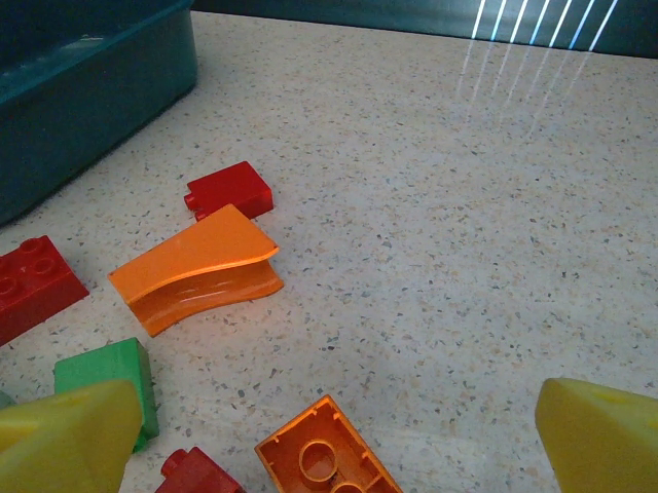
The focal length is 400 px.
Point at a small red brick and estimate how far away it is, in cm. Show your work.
Position in the image: (228, 189)
Edges: (191, 211), (265, 182)
Size in pixels = sqrt((265 - 191)^2 + (211 - 182)^2) = 79 px
Real size: about 4.5 cm
Distance from the camera = focal length * real size / size in pixels = 400 * 4.5 / 79 = 22.8 cm
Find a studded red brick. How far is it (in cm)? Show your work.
Position in the image: (31, 271)
Edges: (6, 254), (45, 320)
Size in pixels = sqrt((45 - 6)^2 + (320 - 254)^2) = 77 px
Real size: about 3.6 cm
Distance from the camera = focal length * real size / size in pixels = 400 * 3.6 / 77 = 18.7 cm
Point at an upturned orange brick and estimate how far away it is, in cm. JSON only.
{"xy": [324, 456], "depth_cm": 13.6}
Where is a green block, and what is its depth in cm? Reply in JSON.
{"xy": [111, 359], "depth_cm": 16.1}
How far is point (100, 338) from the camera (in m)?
0.18
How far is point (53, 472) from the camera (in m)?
0.07
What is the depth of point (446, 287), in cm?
20.6
